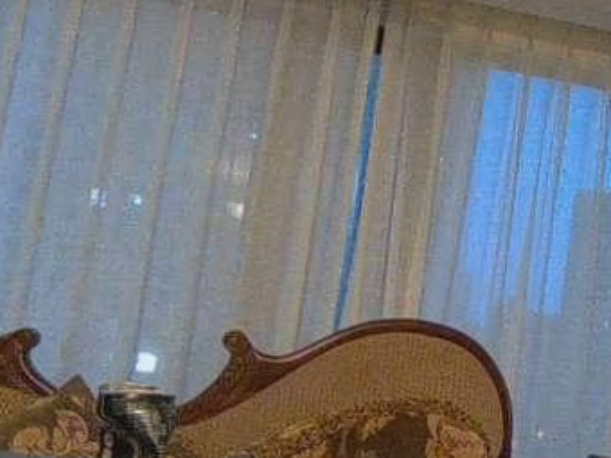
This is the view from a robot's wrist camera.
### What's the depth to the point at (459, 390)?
around 75.9 inches

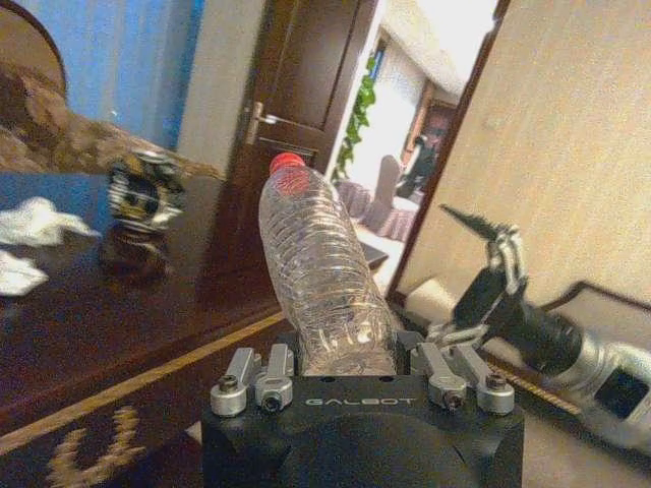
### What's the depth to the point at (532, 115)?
around 87.1 inches

